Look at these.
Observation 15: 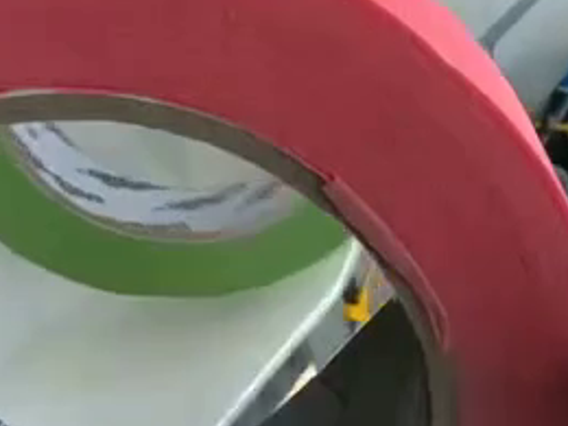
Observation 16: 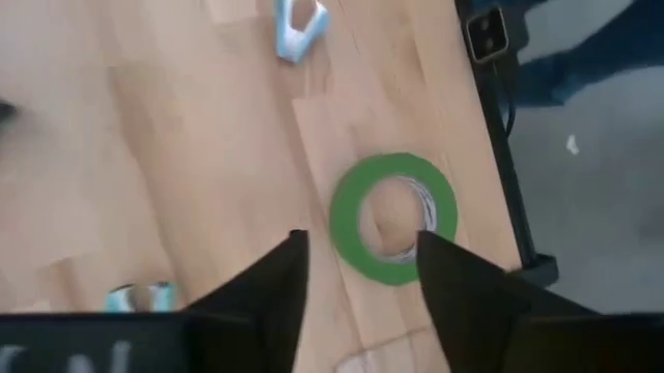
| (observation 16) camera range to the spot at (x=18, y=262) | 25.8 cm. |
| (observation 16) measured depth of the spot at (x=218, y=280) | 29.4 cm. |
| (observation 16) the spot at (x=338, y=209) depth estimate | 29.7 cm. |
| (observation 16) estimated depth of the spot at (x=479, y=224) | 35.6 cm. |
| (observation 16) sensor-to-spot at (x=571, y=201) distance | 141.4 cm. |
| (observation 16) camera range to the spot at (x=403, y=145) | 33.5 cm. |
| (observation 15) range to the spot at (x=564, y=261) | 7.3 cm. |
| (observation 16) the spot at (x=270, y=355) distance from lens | 6.4 cm. |
